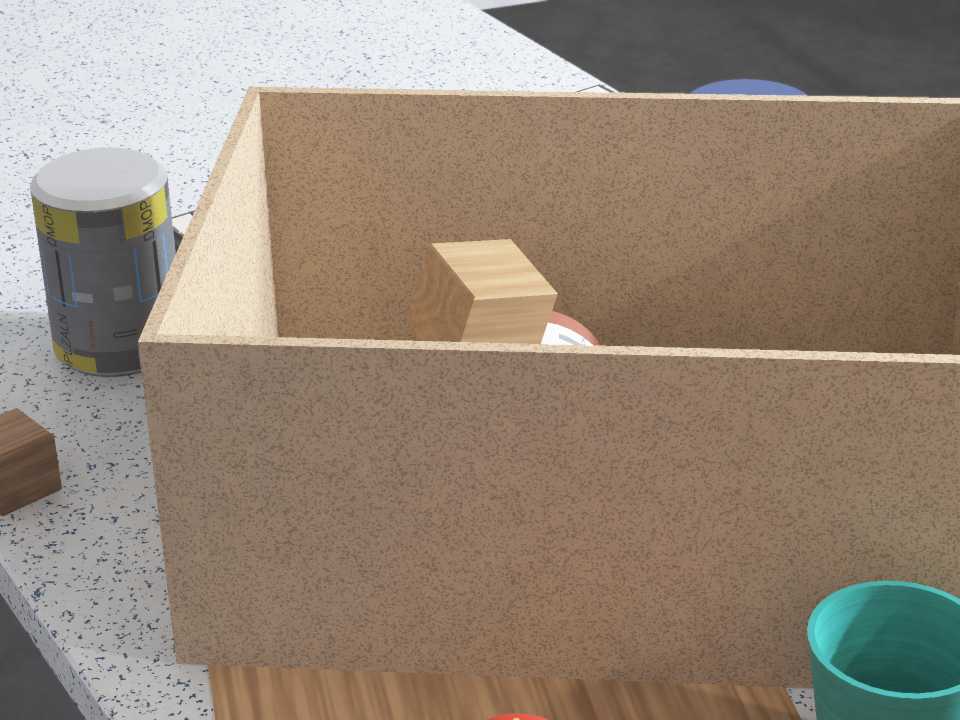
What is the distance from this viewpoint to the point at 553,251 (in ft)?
3.597

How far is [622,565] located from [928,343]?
302 millimetres

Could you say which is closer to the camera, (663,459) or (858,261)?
(663,459)

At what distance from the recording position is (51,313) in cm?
114.3

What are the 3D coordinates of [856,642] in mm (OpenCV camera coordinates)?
(157, 118, 859)

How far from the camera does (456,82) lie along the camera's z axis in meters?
1.493

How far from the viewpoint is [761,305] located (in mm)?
1103

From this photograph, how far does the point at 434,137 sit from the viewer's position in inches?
42.02

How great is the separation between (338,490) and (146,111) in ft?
2.133

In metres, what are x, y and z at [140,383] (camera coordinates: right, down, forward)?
(-0.189, 0.013, 1.144)

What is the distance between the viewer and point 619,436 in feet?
2.794

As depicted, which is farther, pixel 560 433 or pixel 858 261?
pixel 858 261

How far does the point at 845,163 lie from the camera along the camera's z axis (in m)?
1.056

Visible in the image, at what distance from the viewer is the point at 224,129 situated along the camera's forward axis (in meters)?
1.430

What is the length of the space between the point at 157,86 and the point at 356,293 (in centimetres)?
44.3

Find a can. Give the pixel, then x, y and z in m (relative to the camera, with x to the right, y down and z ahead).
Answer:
(102, 253), at (-0.203, -0.057, 1.104)

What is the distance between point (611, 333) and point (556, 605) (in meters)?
0.254
